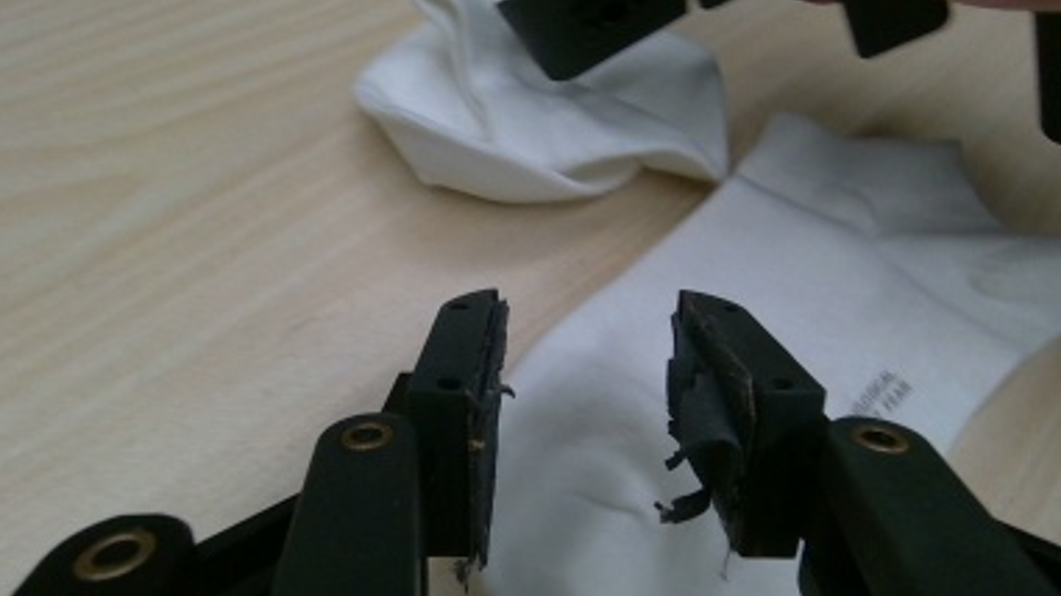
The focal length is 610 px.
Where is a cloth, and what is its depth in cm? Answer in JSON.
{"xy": [502, 135], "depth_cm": 15.2}
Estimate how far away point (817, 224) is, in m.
0.168
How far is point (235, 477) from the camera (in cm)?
11.4
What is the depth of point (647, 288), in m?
0.149
